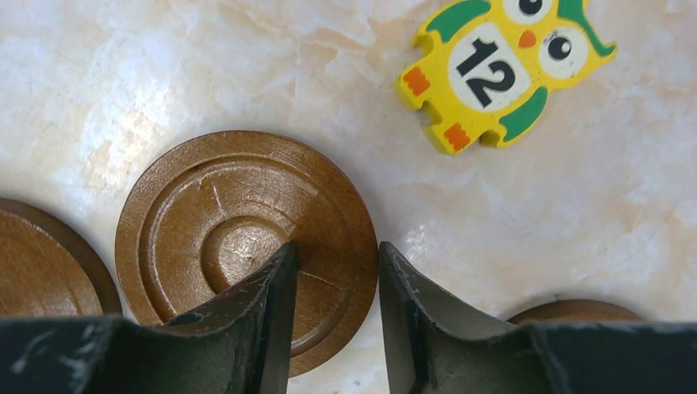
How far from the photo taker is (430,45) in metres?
0.128

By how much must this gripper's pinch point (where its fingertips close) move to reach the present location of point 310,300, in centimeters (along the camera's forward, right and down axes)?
(0.4, -1.3, 2.3)

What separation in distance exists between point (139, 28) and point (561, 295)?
21.4cm

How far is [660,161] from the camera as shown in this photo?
15.0 cm

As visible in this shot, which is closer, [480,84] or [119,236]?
[480,84]

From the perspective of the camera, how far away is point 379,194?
15.2cm

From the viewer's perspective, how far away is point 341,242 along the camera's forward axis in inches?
5.85

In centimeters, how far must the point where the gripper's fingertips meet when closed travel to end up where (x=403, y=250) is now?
3.0

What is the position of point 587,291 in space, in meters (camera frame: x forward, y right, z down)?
(0.160, 0.109, 0.042)

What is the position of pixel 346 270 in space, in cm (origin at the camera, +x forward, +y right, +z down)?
(15.1, -0.1, 3.0)

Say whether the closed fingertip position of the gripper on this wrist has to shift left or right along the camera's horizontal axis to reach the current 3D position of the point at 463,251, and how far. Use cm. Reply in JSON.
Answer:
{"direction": "right", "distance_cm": 5.5}

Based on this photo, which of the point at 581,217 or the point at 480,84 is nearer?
the point at 480,84

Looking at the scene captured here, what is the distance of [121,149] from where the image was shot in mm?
149

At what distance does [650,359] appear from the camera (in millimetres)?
31

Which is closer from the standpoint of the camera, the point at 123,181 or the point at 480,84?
the point at 480,84

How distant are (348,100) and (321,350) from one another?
108 mm

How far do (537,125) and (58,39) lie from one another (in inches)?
7.79

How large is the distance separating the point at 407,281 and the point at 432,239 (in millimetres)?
61

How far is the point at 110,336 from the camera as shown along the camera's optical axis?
3.2 centimetres

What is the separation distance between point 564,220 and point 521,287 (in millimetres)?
35

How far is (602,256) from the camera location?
0.157 m

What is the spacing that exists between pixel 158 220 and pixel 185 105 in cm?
4.9

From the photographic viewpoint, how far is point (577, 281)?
6.28 inches

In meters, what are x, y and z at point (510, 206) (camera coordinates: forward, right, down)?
(0.153, 0.070, 0.003)

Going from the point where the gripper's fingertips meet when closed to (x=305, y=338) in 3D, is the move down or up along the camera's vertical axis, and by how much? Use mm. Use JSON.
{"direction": "down", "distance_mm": 41}
